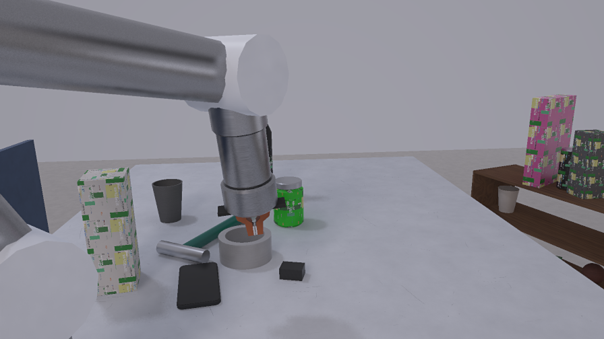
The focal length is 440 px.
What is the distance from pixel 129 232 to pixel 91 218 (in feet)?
0.201

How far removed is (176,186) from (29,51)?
0.694 metres

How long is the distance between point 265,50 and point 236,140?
12.1 centimetres

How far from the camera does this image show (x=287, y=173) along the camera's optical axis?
1.466 metres

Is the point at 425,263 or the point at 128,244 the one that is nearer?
the point at 128,244

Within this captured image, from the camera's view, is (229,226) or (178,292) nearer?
(178,292)

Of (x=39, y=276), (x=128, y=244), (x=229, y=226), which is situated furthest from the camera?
(x=229, y=226)

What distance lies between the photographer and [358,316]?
2.168ft

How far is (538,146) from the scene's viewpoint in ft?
4.705

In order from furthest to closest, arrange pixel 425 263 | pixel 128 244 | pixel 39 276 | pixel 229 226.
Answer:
pixel 229 226, pixel 425 263, pixel 128 244, pixel 39 276

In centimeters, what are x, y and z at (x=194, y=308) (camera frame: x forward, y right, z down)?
(68.8, -16.8, 21.7)

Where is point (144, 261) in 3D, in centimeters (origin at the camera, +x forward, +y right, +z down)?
(84.6, -30.2, 17.8)

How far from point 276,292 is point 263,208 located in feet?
0.622

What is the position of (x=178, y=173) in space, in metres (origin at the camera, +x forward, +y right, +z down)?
(1.477, -0.414, 0.015)

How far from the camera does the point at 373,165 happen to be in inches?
61.28

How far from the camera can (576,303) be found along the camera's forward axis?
68.6 centimetres

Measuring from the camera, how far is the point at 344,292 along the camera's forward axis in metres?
0.728

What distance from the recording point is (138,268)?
2.555 feet

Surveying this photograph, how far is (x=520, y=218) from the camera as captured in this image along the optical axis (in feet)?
5.285

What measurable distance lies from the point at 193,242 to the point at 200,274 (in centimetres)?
10.9

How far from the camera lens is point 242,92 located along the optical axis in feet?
1.679

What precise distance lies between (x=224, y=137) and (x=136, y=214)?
633 millimetres
